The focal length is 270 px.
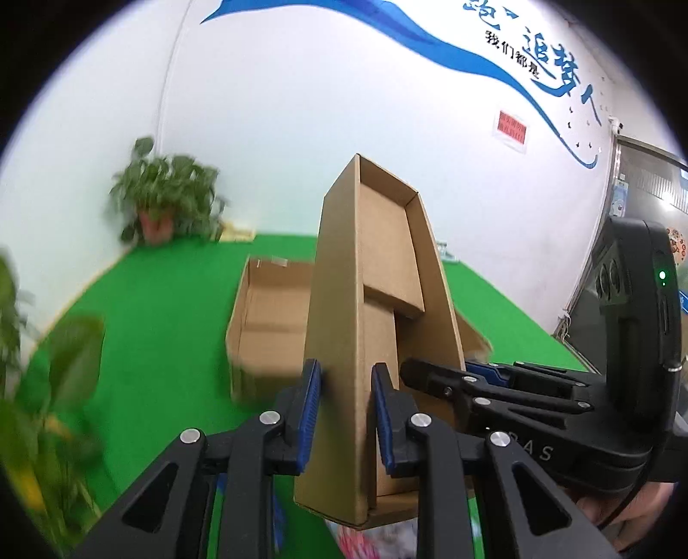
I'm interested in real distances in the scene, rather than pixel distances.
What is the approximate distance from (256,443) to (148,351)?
0.427 meters

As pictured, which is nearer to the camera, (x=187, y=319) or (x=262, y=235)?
(x=187, y=319)

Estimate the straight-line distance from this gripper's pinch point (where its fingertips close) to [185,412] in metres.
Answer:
0.285

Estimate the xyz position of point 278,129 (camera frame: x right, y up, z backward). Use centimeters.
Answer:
(-24.3, 61.2, -81.6)

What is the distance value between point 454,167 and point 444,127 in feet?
0.629

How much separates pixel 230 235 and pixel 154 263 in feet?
1.041

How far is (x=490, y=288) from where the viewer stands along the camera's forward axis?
0.843 metres

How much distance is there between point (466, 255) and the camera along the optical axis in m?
1.272

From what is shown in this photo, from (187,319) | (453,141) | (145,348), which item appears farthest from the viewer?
(453,141)

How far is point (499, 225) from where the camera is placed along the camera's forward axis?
1.226m

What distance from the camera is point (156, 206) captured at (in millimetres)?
674

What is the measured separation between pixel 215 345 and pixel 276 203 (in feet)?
2.337

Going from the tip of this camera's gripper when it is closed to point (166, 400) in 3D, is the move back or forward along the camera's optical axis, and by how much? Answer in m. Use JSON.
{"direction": "forward", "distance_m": 0.156}

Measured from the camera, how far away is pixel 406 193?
281mm

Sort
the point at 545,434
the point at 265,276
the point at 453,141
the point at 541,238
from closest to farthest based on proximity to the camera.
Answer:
the point at 545,434, the point at 265,276, the point at 453,141, the point at 541,238

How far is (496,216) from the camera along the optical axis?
1.191 meters

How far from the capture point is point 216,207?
2.935 feet

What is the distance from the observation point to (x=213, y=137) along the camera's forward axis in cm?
76.7

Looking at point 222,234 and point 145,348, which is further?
point 222,234

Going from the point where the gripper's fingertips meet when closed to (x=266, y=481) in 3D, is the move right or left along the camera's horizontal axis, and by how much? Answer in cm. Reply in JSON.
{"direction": "left", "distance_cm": 1.9}

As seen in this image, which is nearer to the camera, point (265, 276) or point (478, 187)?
point (265, 276)

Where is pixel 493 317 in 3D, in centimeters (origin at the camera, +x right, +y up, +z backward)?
(41.3, -5.9, -65.2)

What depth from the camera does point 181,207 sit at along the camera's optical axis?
73.4 cm

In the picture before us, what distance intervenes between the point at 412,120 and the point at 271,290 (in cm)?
88.1

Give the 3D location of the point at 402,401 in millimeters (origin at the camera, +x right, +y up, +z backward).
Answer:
(21, -38, -89)

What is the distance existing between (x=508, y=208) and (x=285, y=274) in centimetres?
125.2

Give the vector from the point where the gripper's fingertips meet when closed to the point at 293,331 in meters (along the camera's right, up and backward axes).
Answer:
(-0.091, -0.028, -0.342)
